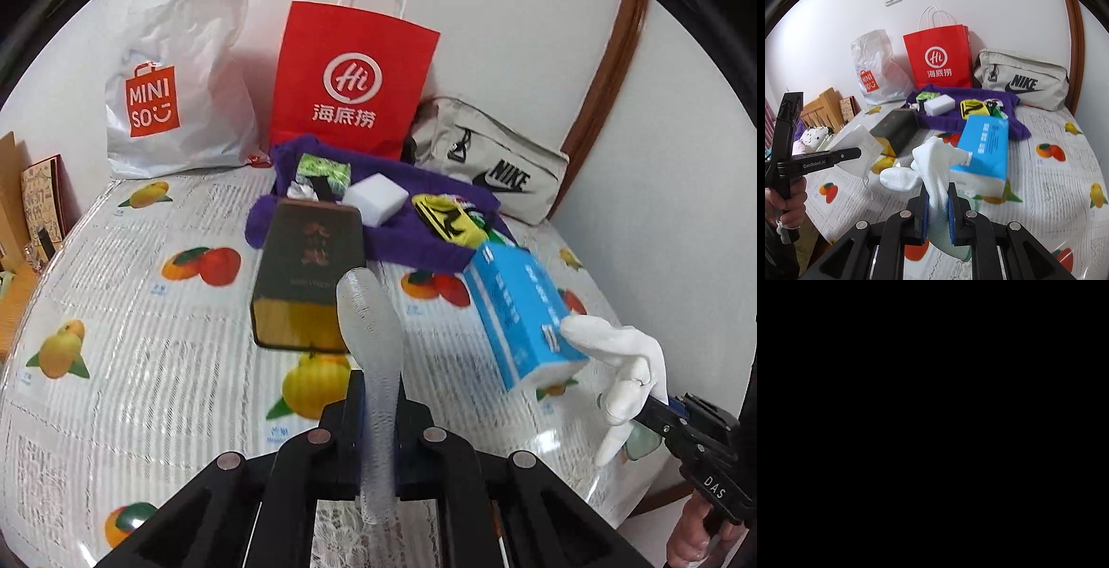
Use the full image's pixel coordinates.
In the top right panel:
(1) Find out if pixel [876, 203] is farther than 5.6 inches from the camera
True or false?
Solution: true
(2) What depth does the camera see the limp white knitted glove at [933, 173] at? Round it.
Solution: 4 inches
(3) how far the limp white knitted glove at [933, 173] from pixel [938, 92]
Round it.
Solution: 19 inches
(4) At what distance from the camera does the blue tissue pack at [984, 145] appear? Round it.
Solution: 9 inches
(5) Assess if pixel [930, 189] is at a larger distance from the camera than the fruit-print tablecloth at [1051, 189]. True or false?
Solution: false
(6) Need to know how much deeper pixel [938, 92] is than pixel [1023, 71]. Round it.
Solution: 6 inches
(7) Is pixel [876, 221] more distant from the camera than 20 inches? True or false?
Solution: false
